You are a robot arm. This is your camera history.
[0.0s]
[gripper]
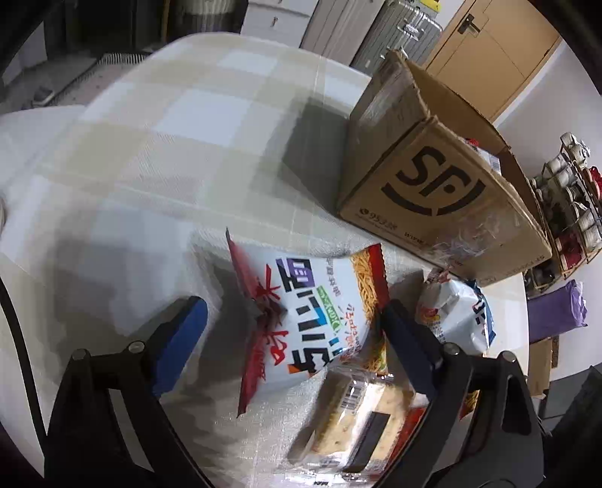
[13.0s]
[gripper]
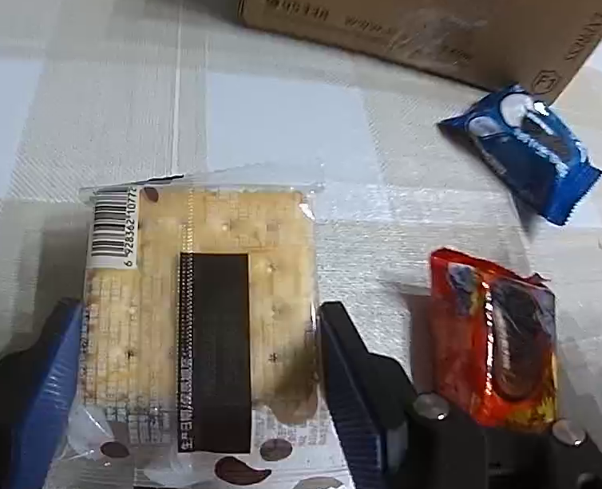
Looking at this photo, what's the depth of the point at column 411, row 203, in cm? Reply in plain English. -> About 23.5 cm from the camera.
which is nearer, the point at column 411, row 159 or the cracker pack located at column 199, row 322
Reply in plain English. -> The cracker pack located at column 199, row 322 is closer.
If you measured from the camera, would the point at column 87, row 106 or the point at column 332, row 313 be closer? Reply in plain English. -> The point at column 332, row 313, by the look of it.
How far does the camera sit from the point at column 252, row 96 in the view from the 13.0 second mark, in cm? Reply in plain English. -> It's roughly 24.1 cm from the lens.
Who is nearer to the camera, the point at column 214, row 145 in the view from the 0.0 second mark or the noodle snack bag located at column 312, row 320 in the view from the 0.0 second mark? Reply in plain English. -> The noodle snack bag located at column 312, row 320 in the view from the 0.0 second mark is closer.
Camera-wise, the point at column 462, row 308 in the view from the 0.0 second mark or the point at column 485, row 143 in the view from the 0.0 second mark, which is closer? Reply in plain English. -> I'd say the point at column 462, row 308 in the view from the 0.0 second mark.
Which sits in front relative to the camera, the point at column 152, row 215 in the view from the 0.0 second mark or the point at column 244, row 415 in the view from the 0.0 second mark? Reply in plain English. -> Going with the point at column 244, row 415 in the view from the 0.0 second mark.
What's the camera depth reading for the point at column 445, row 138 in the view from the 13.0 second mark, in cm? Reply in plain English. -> 26.6 cm or so.
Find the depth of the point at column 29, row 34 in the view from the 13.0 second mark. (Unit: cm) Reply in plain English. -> It's 22.1 cm away.
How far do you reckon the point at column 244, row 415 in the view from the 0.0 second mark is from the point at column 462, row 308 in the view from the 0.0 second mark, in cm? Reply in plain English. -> Estimated: 15.4 cm.
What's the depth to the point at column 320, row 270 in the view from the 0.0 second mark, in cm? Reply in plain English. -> It's about 11.7 cm away.
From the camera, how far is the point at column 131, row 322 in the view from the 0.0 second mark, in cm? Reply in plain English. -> About 11.0 cm from the camera.
